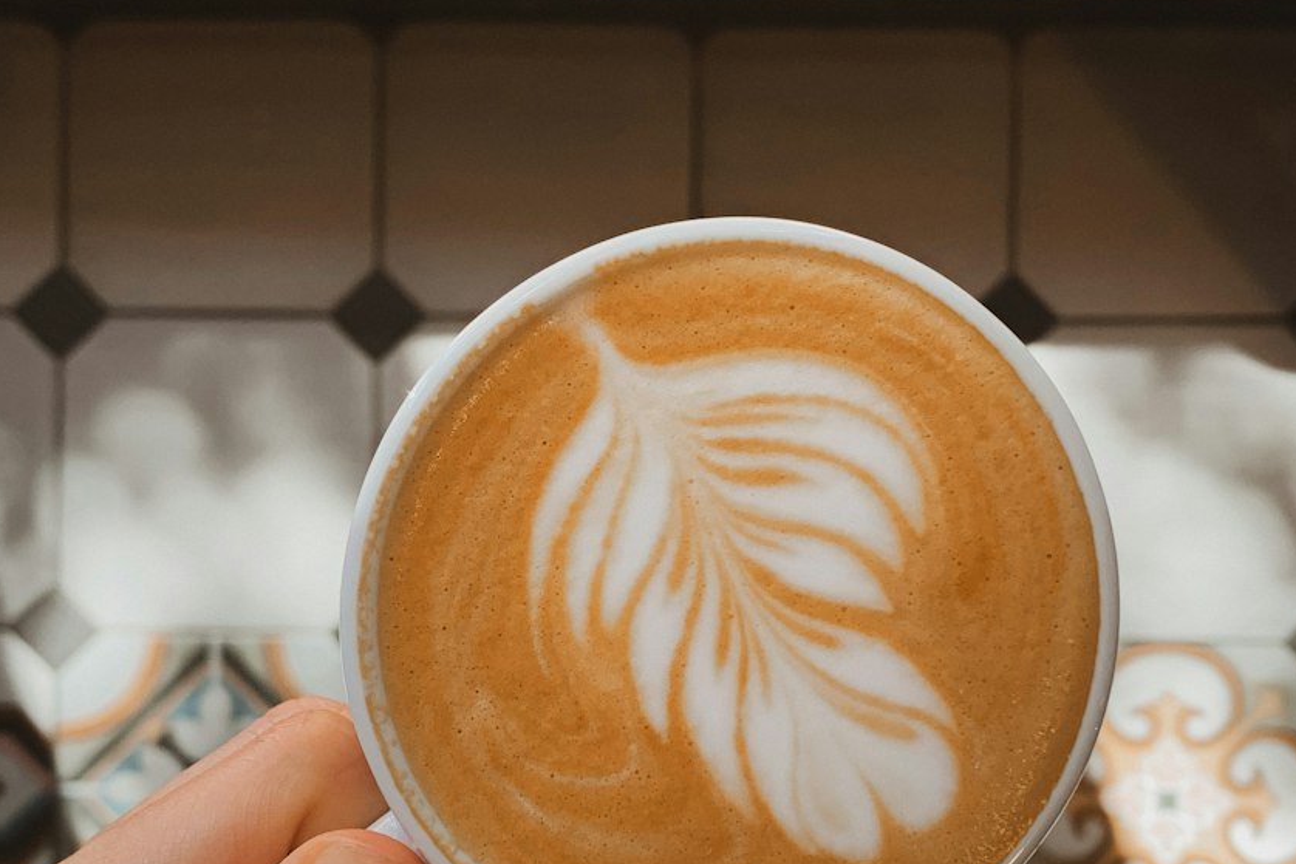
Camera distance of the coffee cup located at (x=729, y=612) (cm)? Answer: 22.1
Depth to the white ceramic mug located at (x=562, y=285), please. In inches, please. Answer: 8.8
